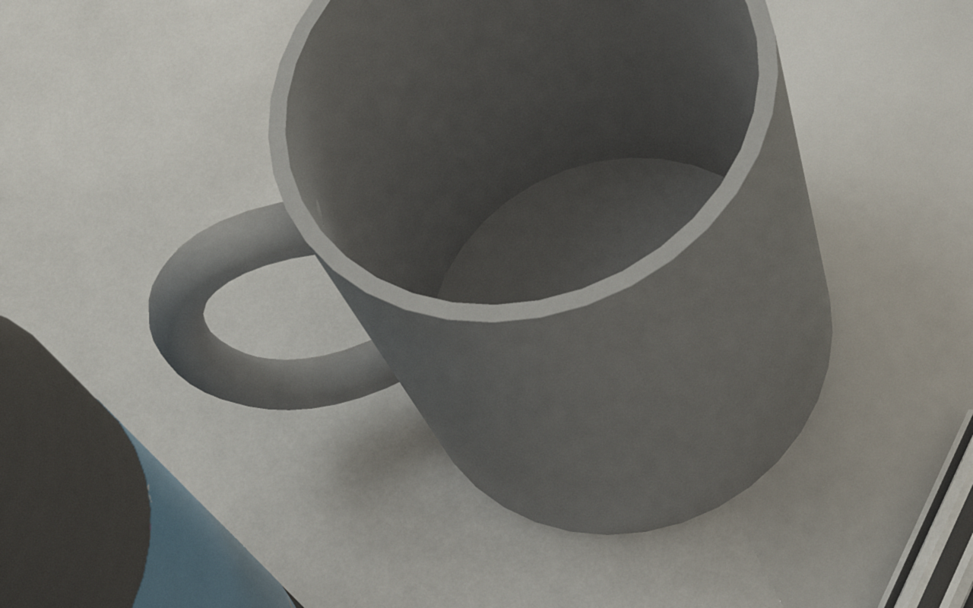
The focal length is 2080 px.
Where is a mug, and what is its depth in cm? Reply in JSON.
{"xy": [535, 208], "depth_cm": 43.7}
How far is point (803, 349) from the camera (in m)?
0.386
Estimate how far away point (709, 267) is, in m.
0.330
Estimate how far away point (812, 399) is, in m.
0.404
